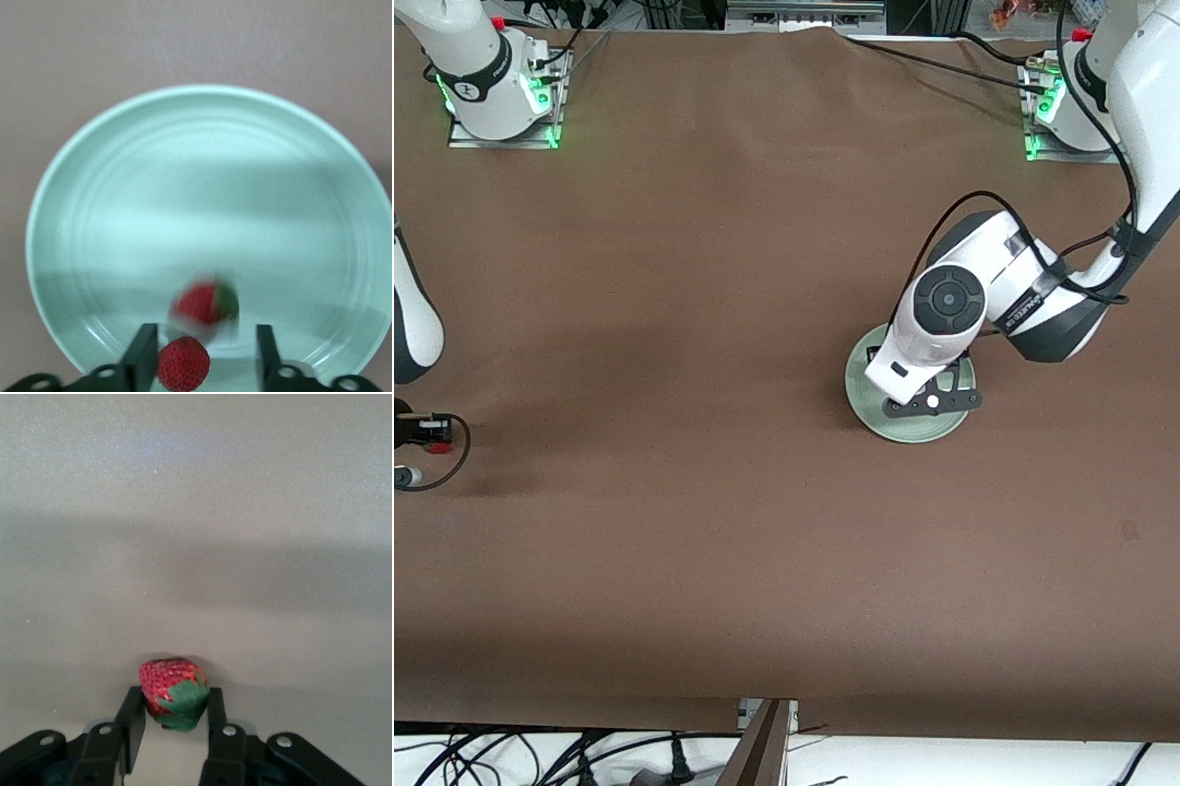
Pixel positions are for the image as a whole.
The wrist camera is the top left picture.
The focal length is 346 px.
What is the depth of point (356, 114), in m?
0.177
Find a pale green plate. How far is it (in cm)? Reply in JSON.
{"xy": [207, 173], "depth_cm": 18.8}
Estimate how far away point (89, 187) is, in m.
0.188
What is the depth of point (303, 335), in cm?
21.0
